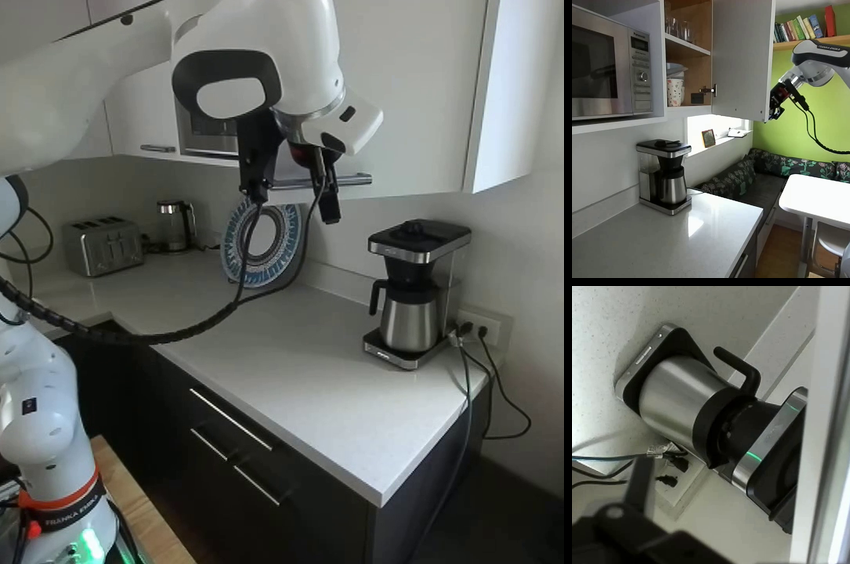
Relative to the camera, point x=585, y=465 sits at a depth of 0.760m.
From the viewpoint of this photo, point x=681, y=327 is 0.733m away.
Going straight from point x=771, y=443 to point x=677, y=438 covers 0.207m.
